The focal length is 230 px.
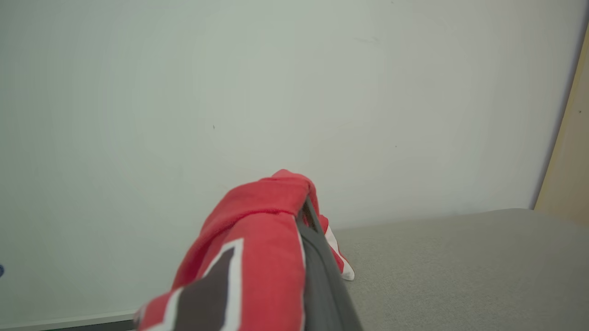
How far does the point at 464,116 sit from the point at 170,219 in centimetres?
95.2

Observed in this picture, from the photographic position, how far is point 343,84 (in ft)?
1.989

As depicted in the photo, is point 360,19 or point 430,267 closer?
point 430,267

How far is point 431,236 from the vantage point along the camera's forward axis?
540 mm

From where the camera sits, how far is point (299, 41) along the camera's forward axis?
55.0cm

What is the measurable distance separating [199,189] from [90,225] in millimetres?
280

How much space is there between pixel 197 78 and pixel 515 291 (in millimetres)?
752

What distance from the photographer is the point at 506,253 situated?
1.529 ft

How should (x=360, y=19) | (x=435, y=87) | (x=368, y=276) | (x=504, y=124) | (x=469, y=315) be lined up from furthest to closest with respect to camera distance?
(x=504, y=124) → (x=435, y=87) → (x=360, y=19) → (x=368, y=276) → (x=469, y=315)

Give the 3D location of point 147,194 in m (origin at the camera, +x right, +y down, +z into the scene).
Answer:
(-0.373, 0.026, 0.566)

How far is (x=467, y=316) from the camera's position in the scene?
12.33 inches

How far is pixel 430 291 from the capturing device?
36.2cm

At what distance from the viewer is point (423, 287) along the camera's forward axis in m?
0.370

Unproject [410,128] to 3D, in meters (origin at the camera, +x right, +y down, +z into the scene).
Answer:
(0.358, -0.174, 0.687)

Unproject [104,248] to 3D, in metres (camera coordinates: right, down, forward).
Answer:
(-0.495, 0.168, 0.574)

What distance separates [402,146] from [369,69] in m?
0.257

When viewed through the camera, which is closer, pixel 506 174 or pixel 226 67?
pixel 226 67

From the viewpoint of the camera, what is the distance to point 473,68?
675 mm

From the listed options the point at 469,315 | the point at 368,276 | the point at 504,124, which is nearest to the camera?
the point at 469,315

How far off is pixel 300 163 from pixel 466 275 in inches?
17.59

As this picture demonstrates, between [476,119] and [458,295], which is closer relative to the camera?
[458,295]

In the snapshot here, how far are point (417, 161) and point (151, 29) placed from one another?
800 millimetres

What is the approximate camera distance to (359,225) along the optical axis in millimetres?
756
